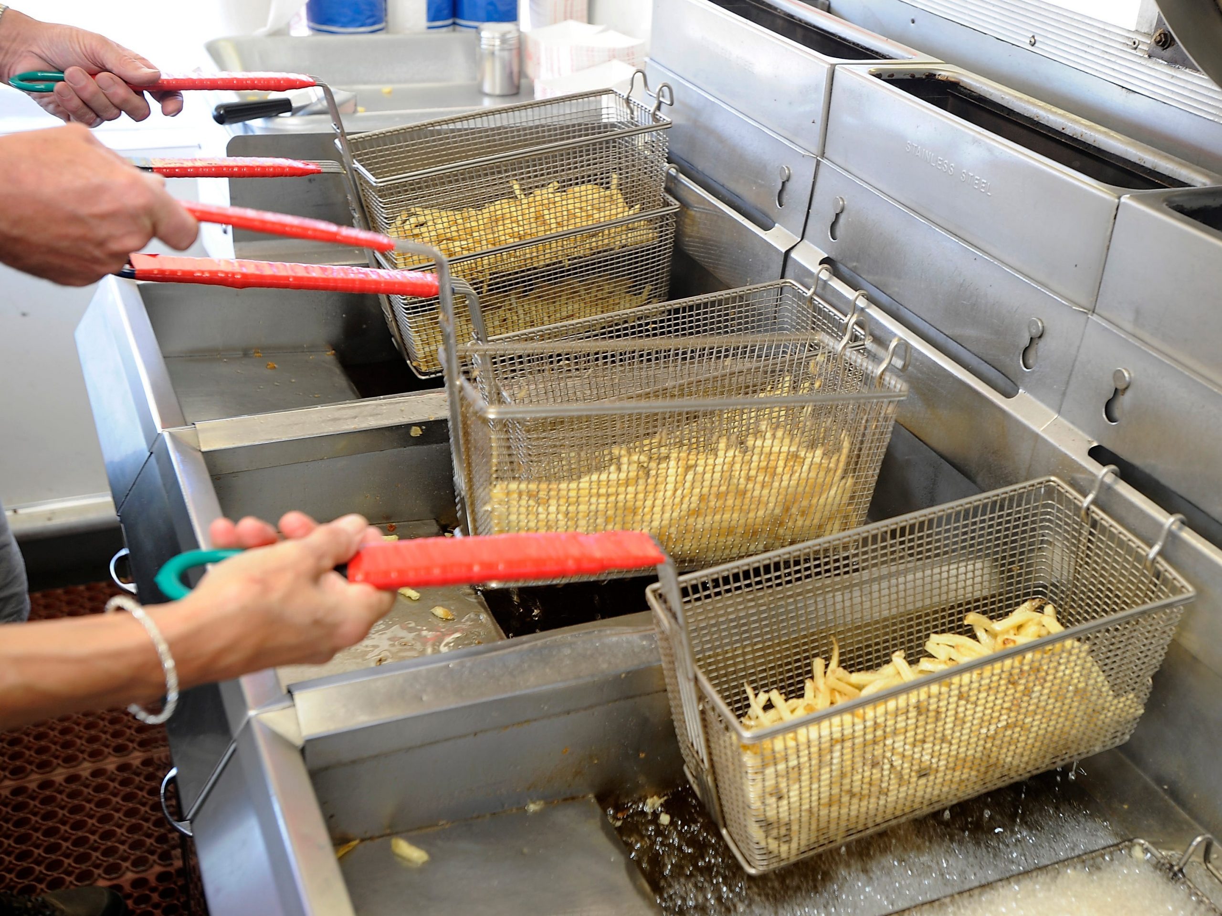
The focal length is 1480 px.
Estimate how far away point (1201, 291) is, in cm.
90.5
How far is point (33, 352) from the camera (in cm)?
199.5
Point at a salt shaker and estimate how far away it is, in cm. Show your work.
Location: (500, 59)
Edges: (499, 22), (500, 94)
Size in pixels = √((500 − 499)² + (94 − 22)²) = 72 px
Physical size ≈ 9.2 cm
Depth = focal length × physical size / size in pixels = 1480 × 9.2 / 72 = 189.1 cm
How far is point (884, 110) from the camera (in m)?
1.160
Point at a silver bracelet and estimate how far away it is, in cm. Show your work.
Location: (160, 654)
Edges: (125, 595), (168, 718)
Size in pixels = √((168 − 125)² + (718 − 595)²) = 130 px
Physical size ≈ 6.6 cm
Depth = focal length × physical size / size in pixels = 1480 × 6.6 / 130 = 75.1 cm
